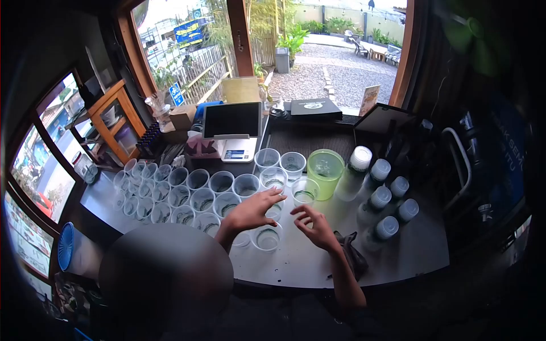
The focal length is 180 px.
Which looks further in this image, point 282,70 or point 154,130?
point 282,70

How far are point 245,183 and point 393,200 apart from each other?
0.531m

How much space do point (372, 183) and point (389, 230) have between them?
193mm

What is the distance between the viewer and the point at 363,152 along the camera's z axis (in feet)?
1.508

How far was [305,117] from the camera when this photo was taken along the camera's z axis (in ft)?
2.716

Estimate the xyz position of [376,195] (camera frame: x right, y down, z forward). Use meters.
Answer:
(0.313, 0.087, 0.448)

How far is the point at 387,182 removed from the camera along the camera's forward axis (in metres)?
0.617

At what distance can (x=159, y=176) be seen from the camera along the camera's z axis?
0.641 m

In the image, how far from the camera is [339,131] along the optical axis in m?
0.787

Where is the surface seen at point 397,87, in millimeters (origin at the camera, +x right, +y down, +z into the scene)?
(590, -366, 596)

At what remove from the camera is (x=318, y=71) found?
3882mm

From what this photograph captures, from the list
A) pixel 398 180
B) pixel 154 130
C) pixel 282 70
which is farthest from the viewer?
pixel 282 70

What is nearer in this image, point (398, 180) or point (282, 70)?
point (398, 180)

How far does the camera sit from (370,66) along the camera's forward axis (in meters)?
4.402

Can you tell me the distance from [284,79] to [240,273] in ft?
13.105

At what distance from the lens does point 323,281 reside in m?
0.428

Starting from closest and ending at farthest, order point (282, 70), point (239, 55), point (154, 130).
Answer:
1. point (239, 55)
2. point (154, 130)
3. point (282, 70)

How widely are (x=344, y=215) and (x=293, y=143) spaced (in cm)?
38.9

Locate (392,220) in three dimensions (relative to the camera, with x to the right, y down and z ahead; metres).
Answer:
(0.340, 0.154, 0.388)

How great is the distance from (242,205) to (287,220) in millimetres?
256

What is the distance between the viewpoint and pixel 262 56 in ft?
12.091

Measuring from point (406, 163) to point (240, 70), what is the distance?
0.845m
